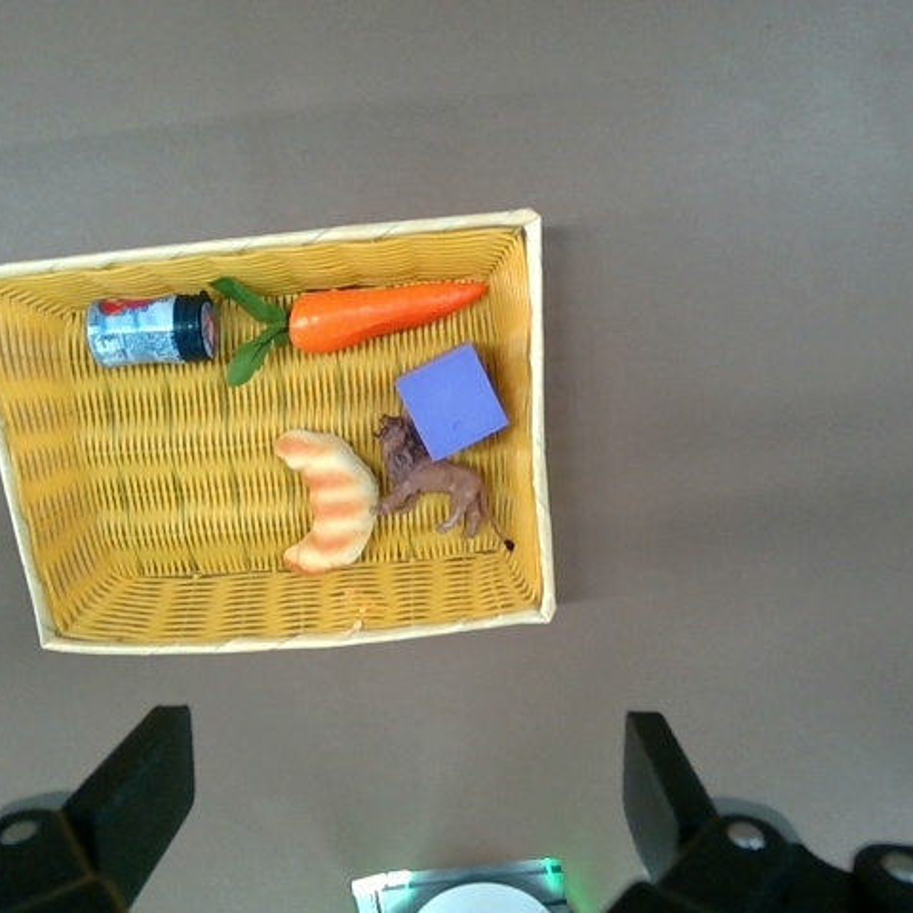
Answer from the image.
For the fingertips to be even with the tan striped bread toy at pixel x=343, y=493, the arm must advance 38 cm.
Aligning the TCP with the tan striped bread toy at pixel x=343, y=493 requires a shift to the left.
